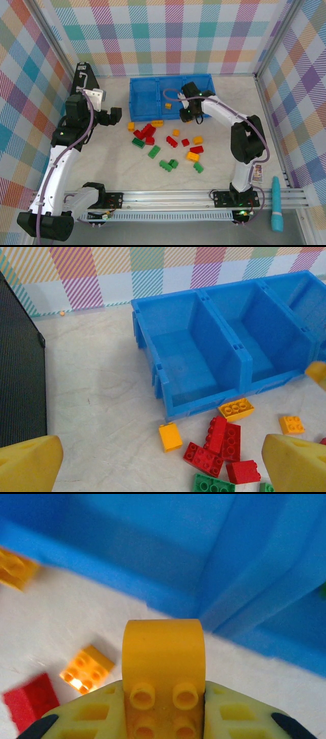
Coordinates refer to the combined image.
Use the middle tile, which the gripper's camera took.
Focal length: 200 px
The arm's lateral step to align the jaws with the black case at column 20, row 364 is 22 centimeters to the left.
